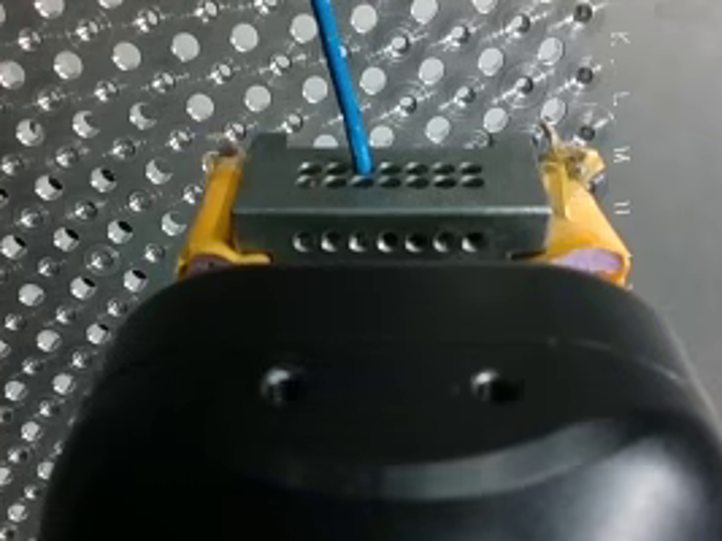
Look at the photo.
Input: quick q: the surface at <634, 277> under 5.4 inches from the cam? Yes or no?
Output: no
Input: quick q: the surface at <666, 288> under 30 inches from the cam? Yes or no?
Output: yes
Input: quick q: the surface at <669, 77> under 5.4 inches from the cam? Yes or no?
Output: no
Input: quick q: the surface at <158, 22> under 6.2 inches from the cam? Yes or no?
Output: no
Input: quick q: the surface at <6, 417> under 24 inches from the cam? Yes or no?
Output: yes
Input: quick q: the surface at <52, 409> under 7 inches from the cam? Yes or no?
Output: no
